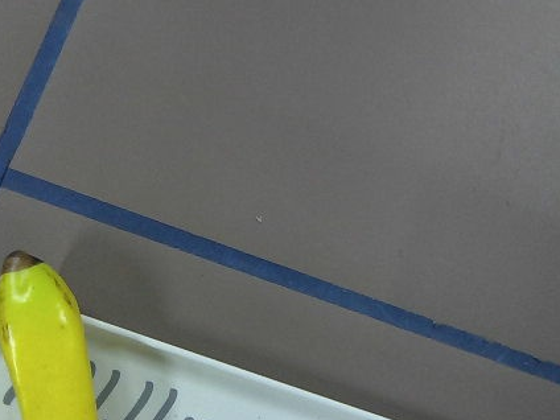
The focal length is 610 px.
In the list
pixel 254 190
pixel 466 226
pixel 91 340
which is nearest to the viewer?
pixel 91 340

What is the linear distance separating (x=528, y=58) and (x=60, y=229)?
0.915 ft

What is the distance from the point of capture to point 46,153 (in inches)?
11.58

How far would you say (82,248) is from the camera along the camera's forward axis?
0.292m

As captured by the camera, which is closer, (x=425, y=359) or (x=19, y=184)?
(x=19, y=184)

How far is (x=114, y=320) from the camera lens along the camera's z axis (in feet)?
0.956

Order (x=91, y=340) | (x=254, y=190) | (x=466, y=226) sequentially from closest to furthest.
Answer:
(x=91, y=340)
(x=254, y=190)
(x=466, y=226)

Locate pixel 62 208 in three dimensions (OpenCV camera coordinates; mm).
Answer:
(-104, -1, 293)

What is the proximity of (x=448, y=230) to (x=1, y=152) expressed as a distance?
0.761 feet

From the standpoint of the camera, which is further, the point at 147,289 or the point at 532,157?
the point at 532,157

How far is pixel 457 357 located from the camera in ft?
1.078

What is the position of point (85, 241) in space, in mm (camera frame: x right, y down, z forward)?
(-93, 15, 293)

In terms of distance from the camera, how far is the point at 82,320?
28.0 cm

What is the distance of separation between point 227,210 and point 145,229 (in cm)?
4.2

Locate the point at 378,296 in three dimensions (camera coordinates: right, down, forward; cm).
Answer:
(5.1, 4.5, 32.3)

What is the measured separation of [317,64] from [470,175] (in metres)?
0.105

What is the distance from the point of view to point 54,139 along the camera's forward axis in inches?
11.64

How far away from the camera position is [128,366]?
0.289m

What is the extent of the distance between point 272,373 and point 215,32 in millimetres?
178

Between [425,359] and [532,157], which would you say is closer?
[425,359]

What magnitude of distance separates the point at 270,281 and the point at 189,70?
11.6cm

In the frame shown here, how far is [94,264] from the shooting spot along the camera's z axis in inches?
11.52

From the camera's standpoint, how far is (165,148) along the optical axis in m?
0.307
